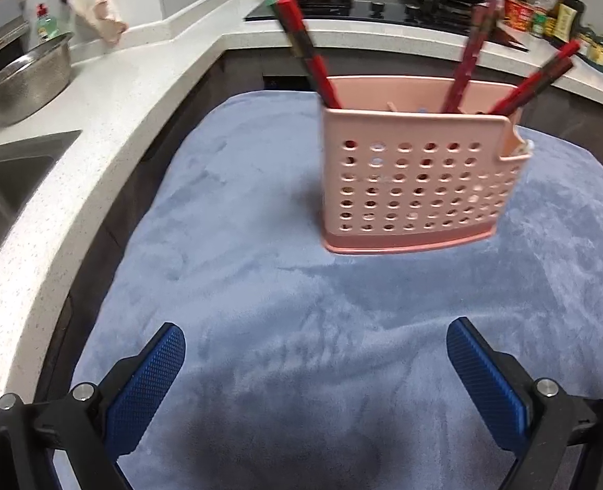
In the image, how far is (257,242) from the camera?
12.18 inches

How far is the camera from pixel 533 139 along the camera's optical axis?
40.7cm

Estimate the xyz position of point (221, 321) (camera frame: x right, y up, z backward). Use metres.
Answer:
(-0.067, -0.065, -0.260)

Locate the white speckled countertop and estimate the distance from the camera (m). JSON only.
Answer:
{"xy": [114, 108], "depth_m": 0.409}

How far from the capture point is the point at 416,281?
274 millimetres

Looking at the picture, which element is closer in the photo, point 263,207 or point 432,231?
point 432,231

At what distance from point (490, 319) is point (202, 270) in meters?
0.266

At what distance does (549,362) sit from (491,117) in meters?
0.215

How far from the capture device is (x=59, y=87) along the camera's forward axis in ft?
1.598

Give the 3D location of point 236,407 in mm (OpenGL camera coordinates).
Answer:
(-49, -121, -214)

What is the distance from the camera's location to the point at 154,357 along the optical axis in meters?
0.086

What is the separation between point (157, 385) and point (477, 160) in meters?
0.246

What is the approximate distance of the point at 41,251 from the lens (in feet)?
0.816

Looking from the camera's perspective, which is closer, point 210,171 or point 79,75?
point 210,171

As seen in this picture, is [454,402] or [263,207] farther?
[263,207]

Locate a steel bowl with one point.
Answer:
(28, 79)

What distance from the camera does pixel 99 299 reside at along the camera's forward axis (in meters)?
0.323

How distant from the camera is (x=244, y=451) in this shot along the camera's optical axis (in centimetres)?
19.3

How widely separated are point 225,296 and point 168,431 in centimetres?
12.8
